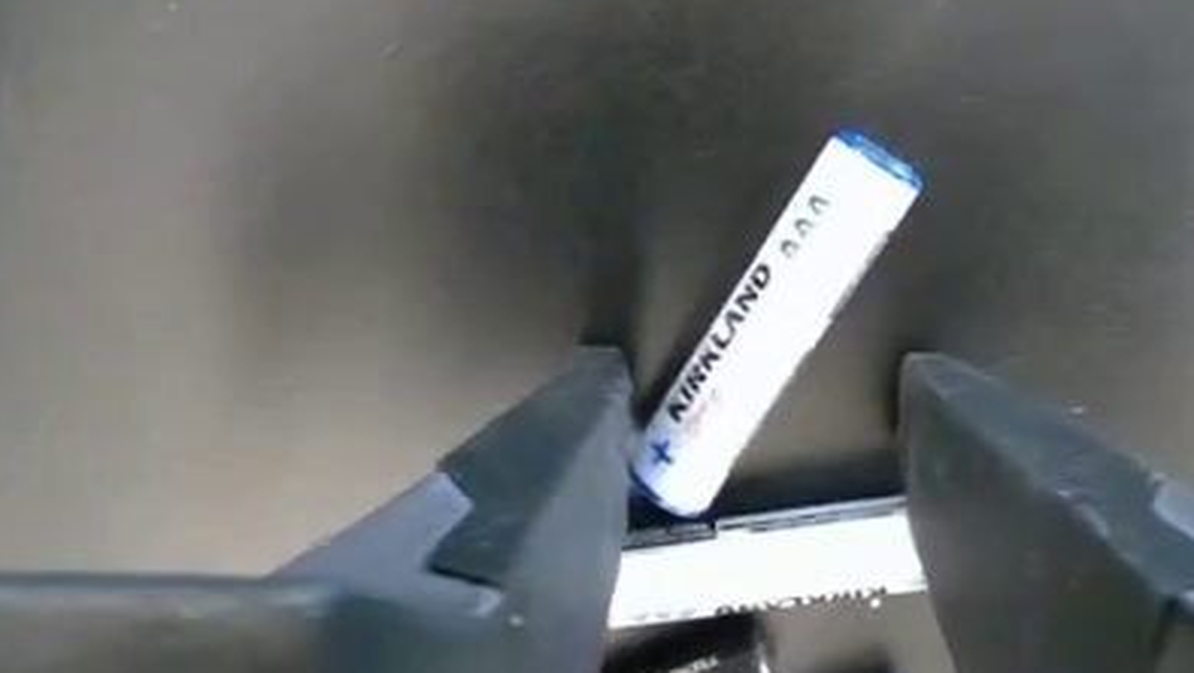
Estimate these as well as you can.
The estimate for the length of the white battery near (856, 198) is 5 centimeters.
The white battery near (856, 198) has a width of 1 centimeter.
The white battery near (856, 198) is at a depth of 11 centimeters.
